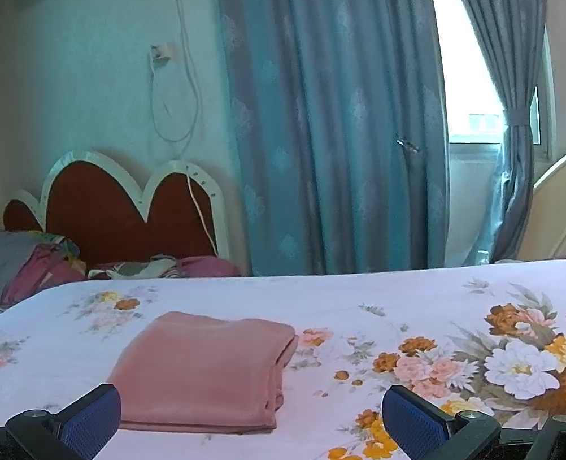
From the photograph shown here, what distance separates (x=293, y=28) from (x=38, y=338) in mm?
1411

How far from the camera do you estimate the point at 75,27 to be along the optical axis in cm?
178.1

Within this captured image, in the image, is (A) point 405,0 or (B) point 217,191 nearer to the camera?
(A) point 405,0

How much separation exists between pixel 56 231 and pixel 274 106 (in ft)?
4.262

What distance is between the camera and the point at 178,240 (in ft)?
6.114

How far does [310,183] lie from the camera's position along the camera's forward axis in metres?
1.676

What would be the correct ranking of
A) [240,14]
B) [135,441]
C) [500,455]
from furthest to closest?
[240,14] → [135,441] → [500,455]

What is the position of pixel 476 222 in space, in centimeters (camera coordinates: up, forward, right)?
(4.8, 161.4, 79.8)

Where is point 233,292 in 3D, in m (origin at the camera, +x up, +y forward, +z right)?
(-0.130, 0.872, -0.105)

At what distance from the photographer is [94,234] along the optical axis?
193.9 cm

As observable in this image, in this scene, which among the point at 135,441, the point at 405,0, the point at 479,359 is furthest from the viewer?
the point at 405,0

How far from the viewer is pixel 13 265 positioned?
63.14 inches

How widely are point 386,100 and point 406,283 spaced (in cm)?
93.9

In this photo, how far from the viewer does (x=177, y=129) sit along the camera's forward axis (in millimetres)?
1800

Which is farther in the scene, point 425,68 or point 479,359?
point 425,68

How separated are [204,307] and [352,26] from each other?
48.29 inches

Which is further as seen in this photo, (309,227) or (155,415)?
(309,227)

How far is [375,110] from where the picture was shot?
154.2 centimetres

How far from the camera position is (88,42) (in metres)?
1.789

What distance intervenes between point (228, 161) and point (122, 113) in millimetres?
579

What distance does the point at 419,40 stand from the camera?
1407 mm

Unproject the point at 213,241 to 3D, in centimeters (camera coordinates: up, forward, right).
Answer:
(-4.9, 183.8, -30.3)

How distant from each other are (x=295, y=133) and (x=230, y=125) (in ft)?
1.013
